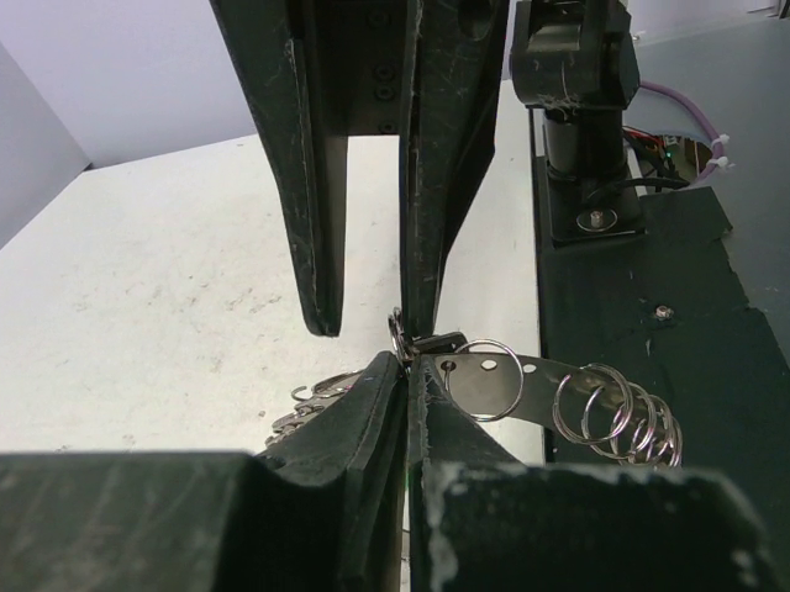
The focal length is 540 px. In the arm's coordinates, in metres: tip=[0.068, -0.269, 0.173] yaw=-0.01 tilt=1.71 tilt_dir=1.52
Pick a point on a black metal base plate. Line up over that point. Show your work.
Black metal base plate: pixel (702, 357)
Where the gripper would land: (407, 363)
Offset right in the picture ≈ 0.133 m
Offset up in the picture ≈ 0.114 m
Picture right, in the arm's axes = (cos(yaw), sin(yaw)) = (cos(-0.01), sin(-0.01)) = (1.000, -0.010)
Picture up, in the arm's axes = (-sin(yaw), cos(yaw)) = (0.010, 1.000)
Move = offset right * picture right + offset up * picture up = 0.133 * (1.000, -0.010) + 0.114 * (0.010, 1.000) = (0.134, 0.113) m
New position = tip + move = (0.068, -0.269) + (0.134, 0.113) = (0.202, -0.156) m
Length of the move = sqrt(0.134^2 + 0.113^2) = 0.175 m
Lined up to begin with (within 0.02 m)? 0.175 >= 0.02, so no
